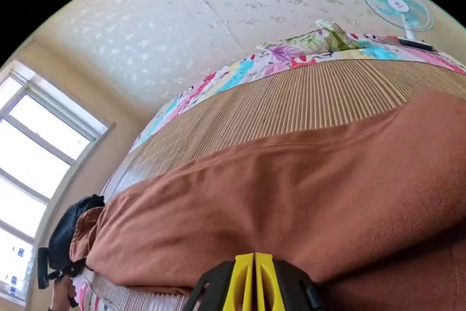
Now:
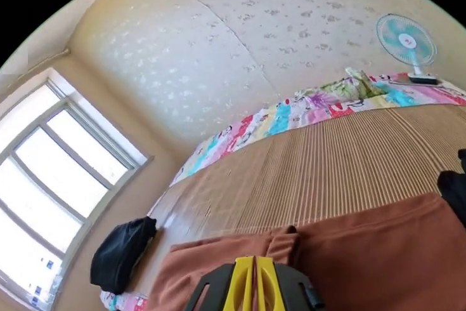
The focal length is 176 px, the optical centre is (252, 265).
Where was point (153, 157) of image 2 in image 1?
[114, 125]
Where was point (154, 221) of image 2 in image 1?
[101, 197]
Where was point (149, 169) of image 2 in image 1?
[110, 137]
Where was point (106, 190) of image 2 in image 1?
[68, 167]
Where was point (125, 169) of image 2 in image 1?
[86, 142]
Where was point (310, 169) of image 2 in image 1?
[241, 121]
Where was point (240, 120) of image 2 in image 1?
[202, 78]
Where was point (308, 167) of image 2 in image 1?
[240, 119]
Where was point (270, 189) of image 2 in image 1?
[195, 148]
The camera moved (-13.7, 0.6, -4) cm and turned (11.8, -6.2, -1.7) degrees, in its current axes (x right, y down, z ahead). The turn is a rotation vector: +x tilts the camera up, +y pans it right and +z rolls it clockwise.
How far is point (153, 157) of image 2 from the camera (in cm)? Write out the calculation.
In image 1: (114, 125)
Lens distortion: too large to triangulate
Estimated depth: about 162.6 cm
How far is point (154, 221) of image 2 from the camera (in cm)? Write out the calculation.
In image 1: (101, 197)
Lens distortion: too large to triangulate
Estimated depth: about 77.7 cm
